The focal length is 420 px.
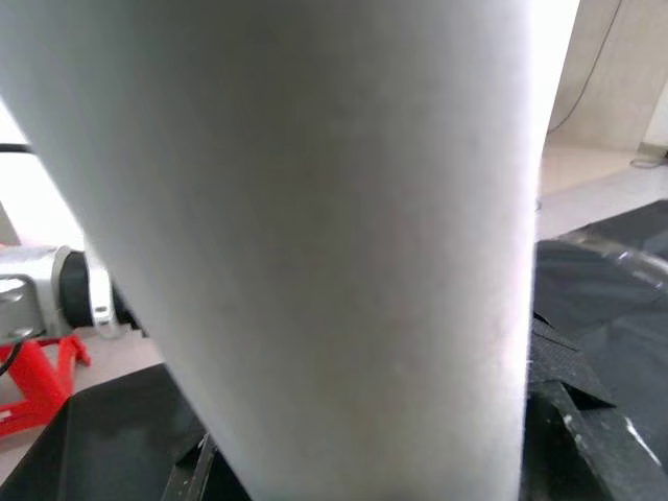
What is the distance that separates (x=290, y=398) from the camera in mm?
52

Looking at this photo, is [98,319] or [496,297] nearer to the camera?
[496,297]

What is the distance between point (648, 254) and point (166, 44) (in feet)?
2.44

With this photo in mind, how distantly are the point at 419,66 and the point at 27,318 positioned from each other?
31.3 centimetres

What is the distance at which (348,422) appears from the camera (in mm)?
54

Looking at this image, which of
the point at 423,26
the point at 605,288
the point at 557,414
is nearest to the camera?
the point at 423,26

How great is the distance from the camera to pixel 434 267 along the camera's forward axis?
0.05 metres

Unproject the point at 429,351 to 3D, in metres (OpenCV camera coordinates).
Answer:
(0.011, 0.012, 0.051)

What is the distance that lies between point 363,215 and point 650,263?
27.55 inches

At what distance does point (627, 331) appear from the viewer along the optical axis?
45.4 centimetres

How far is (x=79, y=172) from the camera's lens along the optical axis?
4.4 centimetres

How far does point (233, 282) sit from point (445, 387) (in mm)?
30

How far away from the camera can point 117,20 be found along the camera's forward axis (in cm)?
3.7

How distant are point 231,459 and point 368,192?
0.05 meters

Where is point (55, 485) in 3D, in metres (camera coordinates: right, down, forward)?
(-0.179, 0.153, 0.273)

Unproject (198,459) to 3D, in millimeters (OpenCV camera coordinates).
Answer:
(-21, 33, 65)

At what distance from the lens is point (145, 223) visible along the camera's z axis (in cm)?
4.4

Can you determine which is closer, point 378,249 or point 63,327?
point 378,249

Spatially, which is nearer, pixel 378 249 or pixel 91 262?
pixel 378 249

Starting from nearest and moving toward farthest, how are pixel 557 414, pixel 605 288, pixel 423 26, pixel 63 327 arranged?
pixel 423 26
pixel 557 414
pixel 63 327
pixel 605 288

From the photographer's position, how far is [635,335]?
0.45 metres

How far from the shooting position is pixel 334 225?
0.141 feet

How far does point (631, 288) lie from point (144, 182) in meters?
0.63
